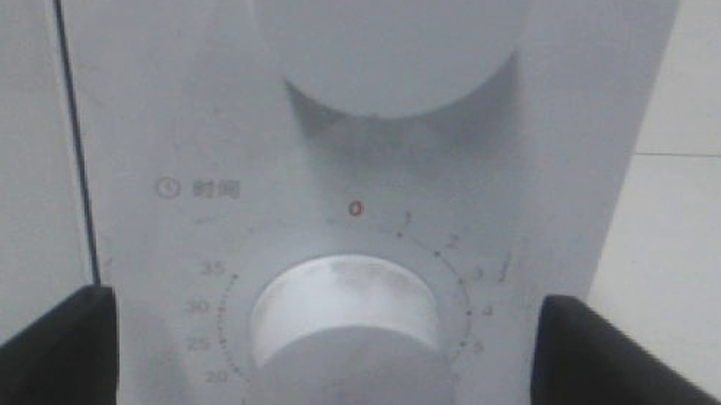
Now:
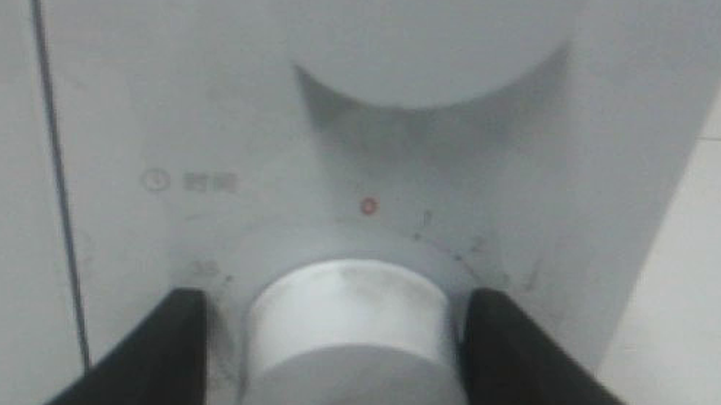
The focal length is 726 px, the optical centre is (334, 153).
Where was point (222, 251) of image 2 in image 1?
[227, 251]
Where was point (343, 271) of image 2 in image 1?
[334, 265]
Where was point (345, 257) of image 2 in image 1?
[337, 254]
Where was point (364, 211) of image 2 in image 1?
[352, 213]
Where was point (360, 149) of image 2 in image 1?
[346, 157]
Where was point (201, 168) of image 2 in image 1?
[209, 177]
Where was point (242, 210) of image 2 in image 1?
[245, 214]
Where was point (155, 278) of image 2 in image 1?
[169, 278]
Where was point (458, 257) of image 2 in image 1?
[436, 252]
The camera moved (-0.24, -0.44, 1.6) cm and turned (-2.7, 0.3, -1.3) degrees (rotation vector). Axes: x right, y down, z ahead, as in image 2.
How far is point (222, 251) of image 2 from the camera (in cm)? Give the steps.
In image 1: (227, 251)
Lens distortion: small
Corrected for the turn = (227, 251) rotated by (2.7, -0.3, 1.3) degrees = (222, 214)
Disparity in y = 214 − 251 = -37 px
Pixels from centre = 214 − 153 = 61 px
Depth = (focal length × move down − pixels from centre × move ahead) ÷ disparity = (726 × (-0.44) − 61 × 1.6) ÷ (-37) = (-319.44 − 97.6) ÷ (-37) = -417.04 ÷ (-37) = 11.3 cm
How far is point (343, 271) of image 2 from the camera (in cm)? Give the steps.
In image 1: (334, 265)
Lens distortion: small
Corrected for the turn = (334, 265) rotated by (2.7, -0.3, 1.3) degrees = (328, 230)
Disparity in y = 230 − 271 = -41 px
Pixels from centre = 230 − 153 = 77 px
Depth = (focal length × move down − pixels from centre × move ahead) ÷ disparity = (726 × (-0.44) − 77 × 1.6) ÷ (-41) = (-319.44 − 123.2) ÷ (-41) = -442.64 ÷ (-41) = 10.8 cm
